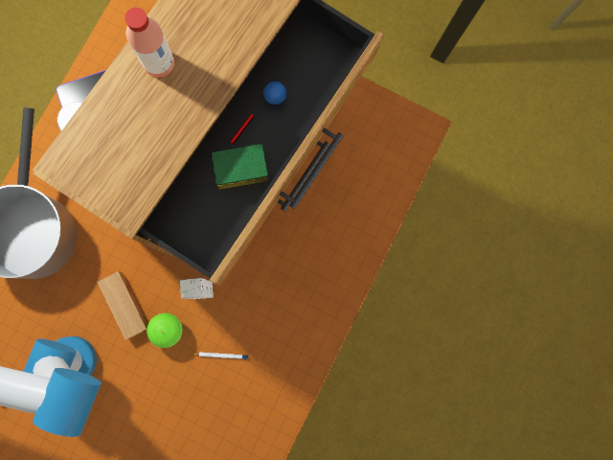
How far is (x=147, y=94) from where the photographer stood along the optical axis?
968 millimetres

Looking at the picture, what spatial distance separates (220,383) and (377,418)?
1.00 m

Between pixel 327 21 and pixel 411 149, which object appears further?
pixel 411 149

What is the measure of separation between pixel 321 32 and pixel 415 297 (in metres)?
1.36

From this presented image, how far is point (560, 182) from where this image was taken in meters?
2.32

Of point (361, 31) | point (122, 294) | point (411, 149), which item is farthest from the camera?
point (411, 149)

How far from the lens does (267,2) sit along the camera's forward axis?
1.00 meters

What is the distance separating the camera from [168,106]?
967 millimetres

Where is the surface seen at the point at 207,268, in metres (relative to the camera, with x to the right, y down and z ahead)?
(-0.169, 0.066, 1.024)

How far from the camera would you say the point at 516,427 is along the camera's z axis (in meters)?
2.20

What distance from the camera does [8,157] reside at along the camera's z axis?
2.25m

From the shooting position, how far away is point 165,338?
130.6cm

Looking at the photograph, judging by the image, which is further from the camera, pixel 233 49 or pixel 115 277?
pixel 115 277

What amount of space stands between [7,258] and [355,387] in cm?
129.8

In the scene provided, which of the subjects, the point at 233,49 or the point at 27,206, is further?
the point at 27,206

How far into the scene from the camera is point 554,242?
2.29 meters

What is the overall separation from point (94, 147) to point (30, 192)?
1.593ft

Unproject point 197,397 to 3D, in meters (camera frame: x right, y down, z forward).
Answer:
(-0.247, 0.379, 1.359)

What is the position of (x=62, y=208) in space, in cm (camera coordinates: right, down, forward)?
(-55.2, -4.9, 135.6)

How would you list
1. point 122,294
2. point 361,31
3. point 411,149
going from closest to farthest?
point 361,31 < point 122,294 < point 411,149

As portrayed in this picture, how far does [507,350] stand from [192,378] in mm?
1335

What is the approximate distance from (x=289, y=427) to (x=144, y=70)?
836 mm

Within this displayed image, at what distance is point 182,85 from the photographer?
972 mm
